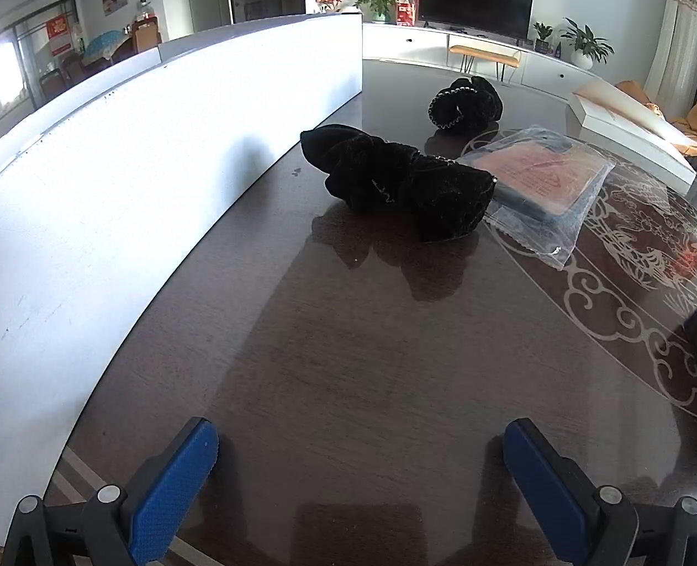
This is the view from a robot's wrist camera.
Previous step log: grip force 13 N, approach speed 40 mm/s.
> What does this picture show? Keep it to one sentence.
A gripper with blue pads faces a shiny dark tabletop holding black fabric bundles and a clear plastic bag, with a living room behind.
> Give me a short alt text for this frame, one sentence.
Wrist-camera view of a dark glossy table with black fabric items and a clear plastic packet, beside a white panel.
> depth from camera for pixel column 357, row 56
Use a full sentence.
Relative to the camera, pixel column 357, row 56 sits at a depth of 32 cm.
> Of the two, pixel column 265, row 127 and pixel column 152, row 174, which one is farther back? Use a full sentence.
Between pixel column 265, row 127 and pixel column 152, row 174, the more distant from the lens is pixel column 265, row 127.
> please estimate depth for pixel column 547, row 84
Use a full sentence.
In camera coordinates, pixel column 547, row 84 has a depth of 197 cm.
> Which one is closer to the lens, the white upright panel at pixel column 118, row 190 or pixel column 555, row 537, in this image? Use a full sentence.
Measured from the camera, the closer of the white upright panel at pixel column 118, row 190 and pixel column 555, row 537 is pixel column 555, row 537.
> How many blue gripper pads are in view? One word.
Two
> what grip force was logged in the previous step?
13 N
